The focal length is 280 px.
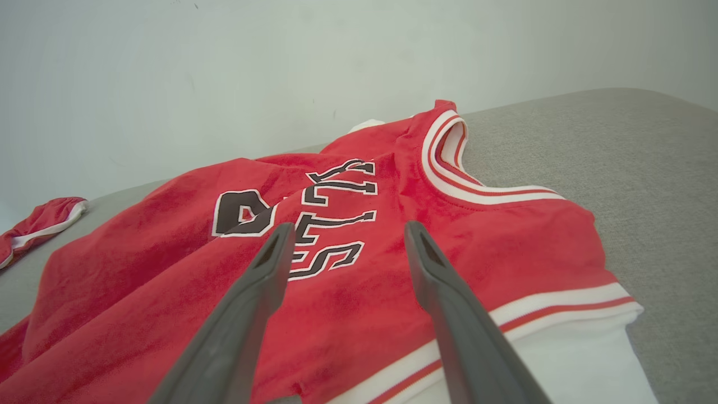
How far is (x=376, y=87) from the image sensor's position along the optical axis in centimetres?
53.0

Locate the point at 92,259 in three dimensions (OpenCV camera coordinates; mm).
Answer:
(-192, 26, 187)

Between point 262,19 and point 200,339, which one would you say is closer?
point 200,339

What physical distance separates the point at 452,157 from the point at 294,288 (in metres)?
0.18

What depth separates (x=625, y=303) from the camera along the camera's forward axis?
0.442ft

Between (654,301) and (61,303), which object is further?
(61,303)

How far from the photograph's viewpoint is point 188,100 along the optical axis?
57.1cm

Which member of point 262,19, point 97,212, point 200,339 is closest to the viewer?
point 200,339

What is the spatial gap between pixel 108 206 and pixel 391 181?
18.86 inches

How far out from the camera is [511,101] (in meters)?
0.52

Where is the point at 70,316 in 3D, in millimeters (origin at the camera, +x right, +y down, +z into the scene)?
(-206, 66, 182)

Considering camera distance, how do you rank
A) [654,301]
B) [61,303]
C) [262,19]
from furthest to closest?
[262,19] → [61,303] → [654,301]

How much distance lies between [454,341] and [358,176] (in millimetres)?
197

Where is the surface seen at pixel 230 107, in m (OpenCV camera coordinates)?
(-0.278, -0.245, 0.573)

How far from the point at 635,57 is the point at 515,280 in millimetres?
605

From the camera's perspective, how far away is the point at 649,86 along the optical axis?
1.568 feet

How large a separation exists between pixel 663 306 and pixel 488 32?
50.2cm

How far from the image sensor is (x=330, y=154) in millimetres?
303

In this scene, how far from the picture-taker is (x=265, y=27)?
486mm

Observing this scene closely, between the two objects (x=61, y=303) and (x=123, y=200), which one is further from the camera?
(x=123, y=200)

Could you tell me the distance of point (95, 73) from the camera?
0.55m

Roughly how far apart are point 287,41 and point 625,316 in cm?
59.3

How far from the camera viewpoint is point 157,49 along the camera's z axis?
1.705 ft
